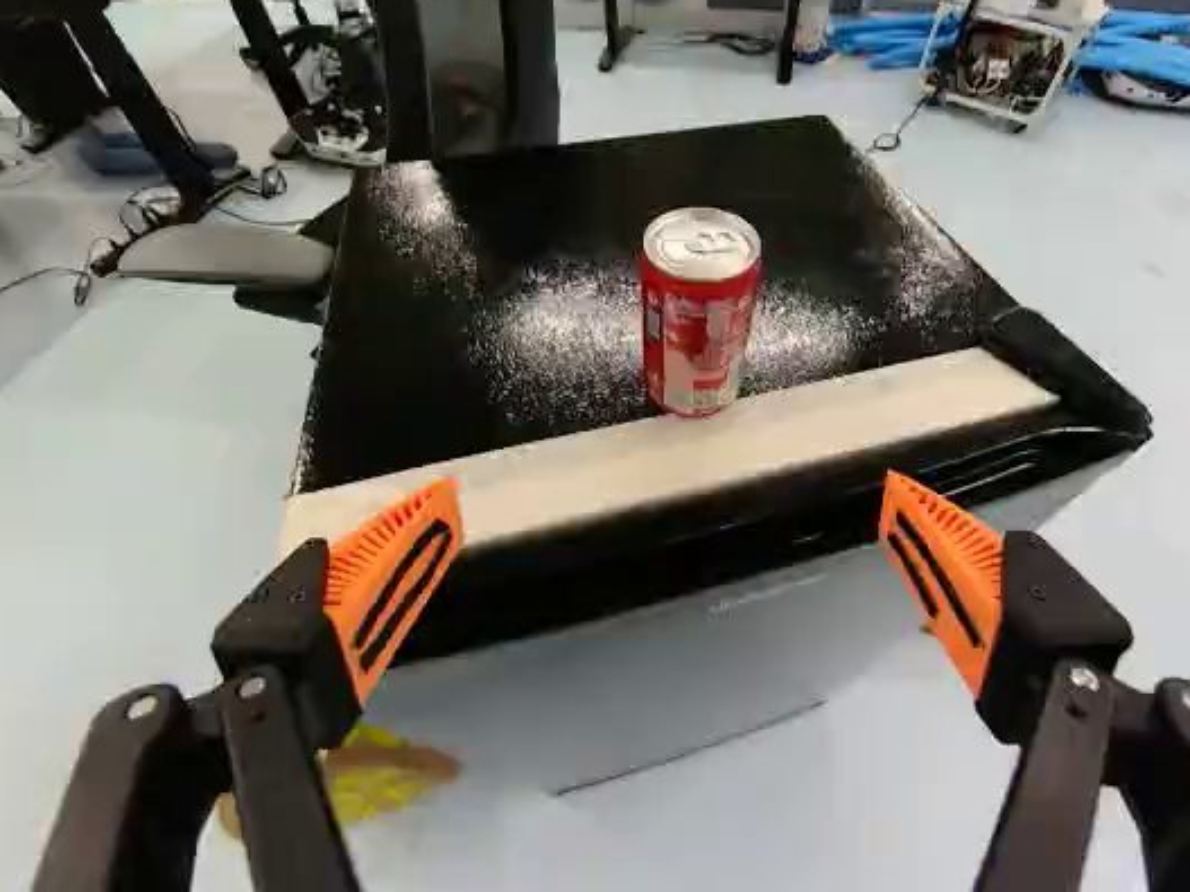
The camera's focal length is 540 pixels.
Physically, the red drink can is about 11.2 centimeters in length.
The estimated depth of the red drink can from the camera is 26.4 centimeters.
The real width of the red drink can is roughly 5.4 centimeters.
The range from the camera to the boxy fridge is 42.9 centimeters.
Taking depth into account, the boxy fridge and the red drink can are 22.4 centimeters apart.
